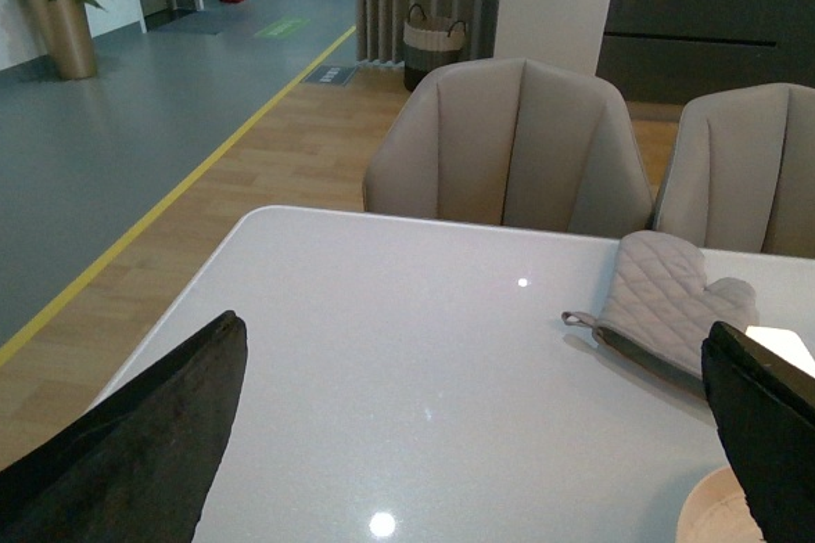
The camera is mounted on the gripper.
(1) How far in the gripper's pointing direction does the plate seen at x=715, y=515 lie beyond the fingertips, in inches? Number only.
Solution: 6.6
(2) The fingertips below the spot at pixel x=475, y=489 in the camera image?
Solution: no
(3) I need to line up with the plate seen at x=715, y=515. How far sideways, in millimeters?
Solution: 214 right
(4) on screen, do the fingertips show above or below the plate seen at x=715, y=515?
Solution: above
